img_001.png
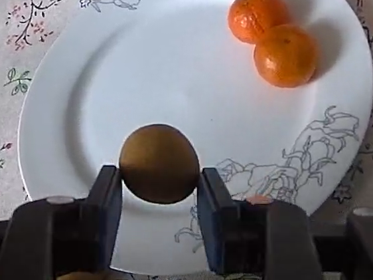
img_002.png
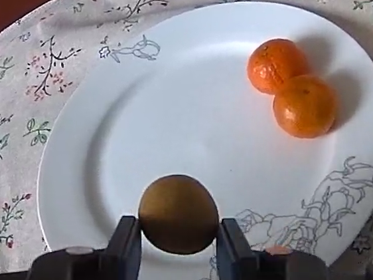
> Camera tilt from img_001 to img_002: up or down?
Up.
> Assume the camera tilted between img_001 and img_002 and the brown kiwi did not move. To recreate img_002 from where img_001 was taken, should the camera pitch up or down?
Up.
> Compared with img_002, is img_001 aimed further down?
Yes.
